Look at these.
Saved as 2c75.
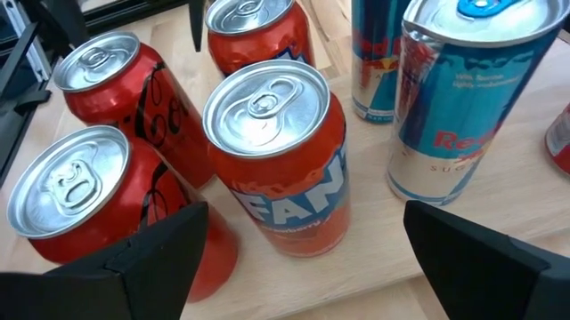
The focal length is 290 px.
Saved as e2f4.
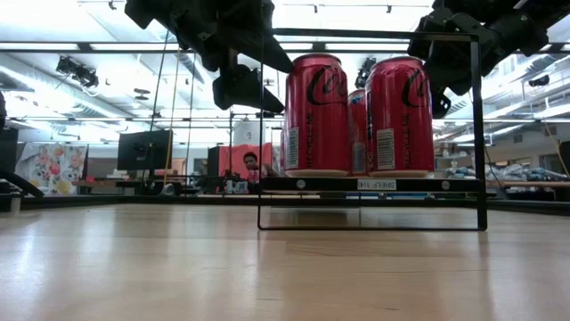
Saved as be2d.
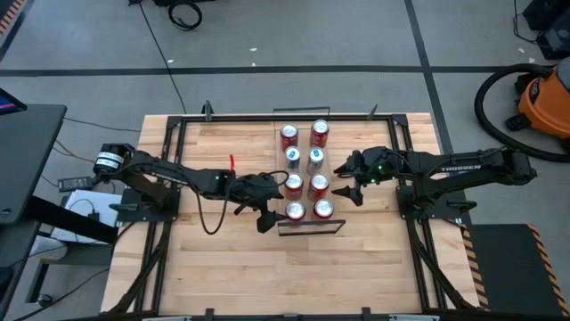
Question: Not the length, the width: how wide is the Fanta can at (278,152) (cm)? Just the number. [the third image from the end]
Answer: 5.8

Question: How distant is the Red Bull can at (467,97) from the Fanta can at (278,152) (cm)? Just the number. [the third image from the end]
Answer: 8.0

